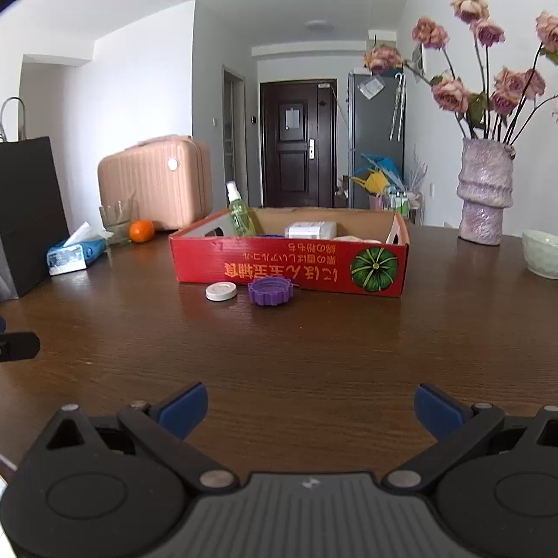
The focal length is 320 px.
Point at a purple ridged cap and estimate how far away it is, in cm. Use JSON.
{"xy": [270, 291], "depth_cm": 37.3}
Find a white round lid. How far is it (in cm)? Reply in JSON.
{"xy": [221, 292], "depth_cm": 39.9}
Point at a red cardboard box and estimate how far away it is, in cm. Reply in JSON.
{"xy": [290, 266], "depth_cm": 40.5}
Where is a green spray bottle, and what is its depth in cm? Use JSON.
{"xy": [239, 214], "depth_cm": 58.5}
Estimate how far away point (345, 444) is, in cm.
20.3
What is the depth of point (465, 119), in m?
0.542
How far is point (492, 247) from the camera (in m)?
0.640
